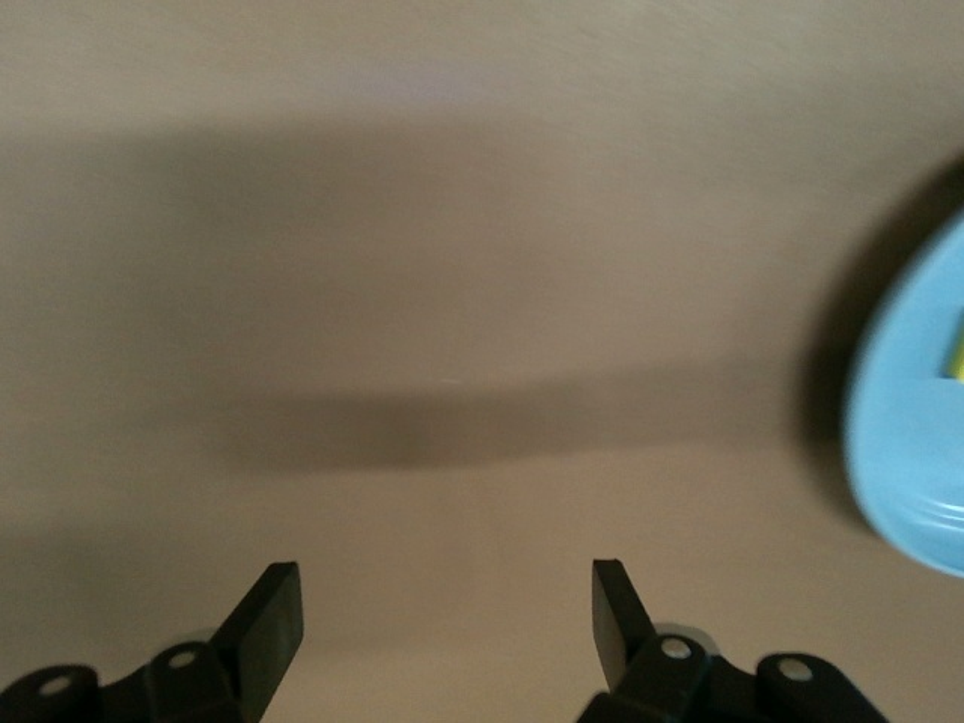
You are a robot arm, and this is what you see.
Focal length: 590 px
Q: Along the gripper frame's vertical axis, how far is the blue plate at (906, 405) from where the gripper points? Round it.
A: Move the gripper 3 centimeters up.
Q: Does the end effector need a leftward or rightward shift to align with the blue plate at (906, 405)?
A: The answer is right.
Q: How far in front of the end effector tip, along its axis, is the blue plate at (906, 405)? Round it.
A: Still 7 centimeters.
